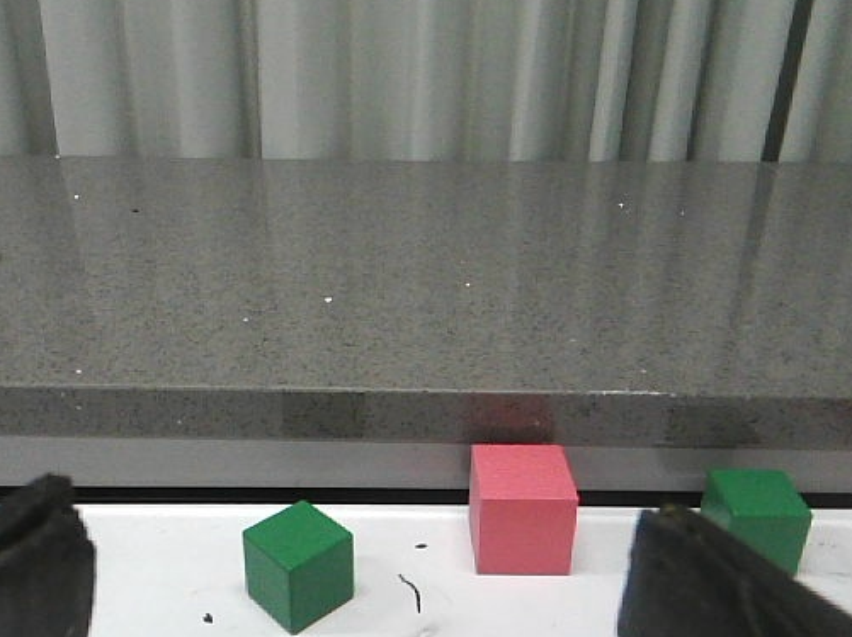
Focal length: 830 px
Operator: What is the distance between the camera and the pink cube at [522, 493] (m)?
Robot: Roughly 0.509 metres.
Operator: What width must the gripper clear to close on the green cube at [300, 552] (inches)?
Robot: Roughly 2.8 inches.
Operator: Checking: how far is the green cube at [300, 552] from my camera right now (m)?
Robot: Roughly 0.479 metres.
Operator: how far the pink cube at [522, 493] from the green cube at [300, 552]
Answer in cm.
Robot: Roughly 14.0 centimetres.
